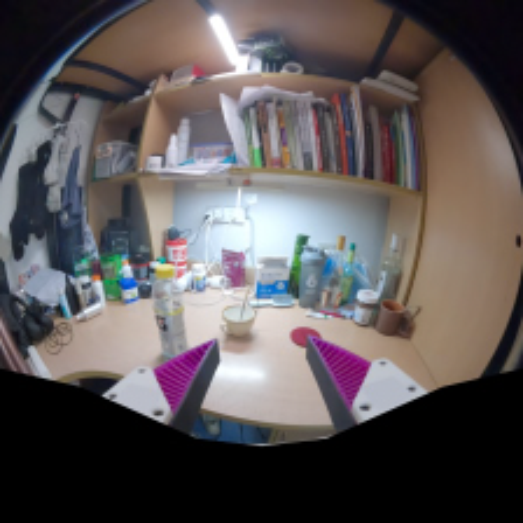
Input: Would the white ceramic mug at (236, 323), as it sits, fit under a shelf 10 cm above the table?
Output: Yes
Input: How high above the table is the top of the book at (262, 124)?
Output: 72.0 cm
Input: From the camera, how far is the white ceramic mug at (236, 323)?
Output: 51.7 cm
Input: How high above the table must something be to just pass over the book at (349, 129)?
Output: 75.3 cm
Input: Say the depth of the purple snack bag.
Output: 85.4 cm
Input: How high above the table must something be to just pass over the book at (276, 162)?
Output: 70.6 cm
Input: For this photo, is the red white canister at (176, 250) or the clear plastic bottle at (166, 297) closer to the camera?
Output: The clear plastic bottle
